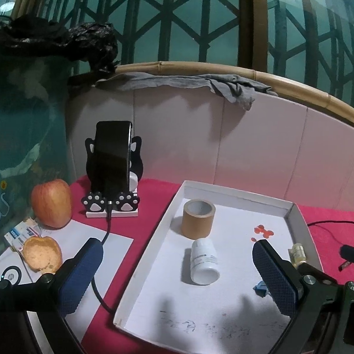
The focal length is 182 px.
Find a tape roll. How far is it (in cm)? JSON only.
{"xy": [198, 218], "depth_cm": 26.6}
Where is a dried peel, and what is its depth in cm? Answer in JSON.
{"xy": [40, 255], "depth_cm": 20.1}
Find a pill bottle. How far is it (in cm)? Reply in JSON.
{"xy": [205, 262], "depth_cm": 20.4}
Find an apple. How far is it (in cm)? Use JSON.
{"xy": [51, 204], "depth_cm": 24.2}
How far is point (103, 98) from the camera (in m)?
0.36
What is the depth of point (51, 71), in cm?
24.7
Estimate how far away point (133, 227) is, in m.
0.30
